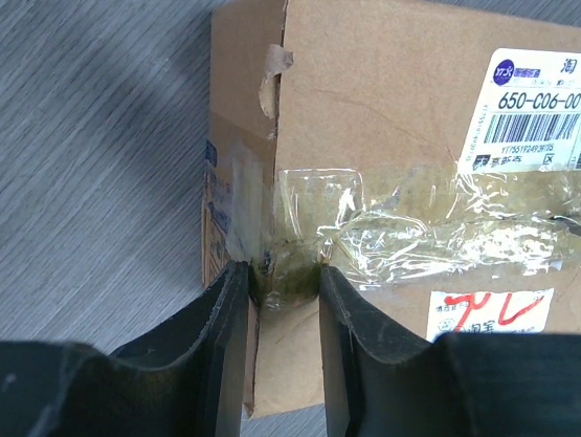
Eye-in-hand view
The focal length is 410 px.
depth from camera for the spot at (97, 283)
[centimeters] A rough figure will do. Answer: 20
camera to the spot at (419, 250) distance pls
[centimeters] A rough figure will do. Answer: 16
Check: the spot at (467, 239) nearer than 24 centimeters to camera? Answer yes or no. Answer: Yes.
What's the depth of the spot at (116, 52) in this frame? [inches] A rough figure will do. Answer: 7
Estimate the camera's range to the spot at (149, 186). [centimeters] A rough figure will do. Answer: 20
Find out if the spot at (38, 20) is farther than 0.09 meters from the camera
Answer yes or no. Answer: Yes.
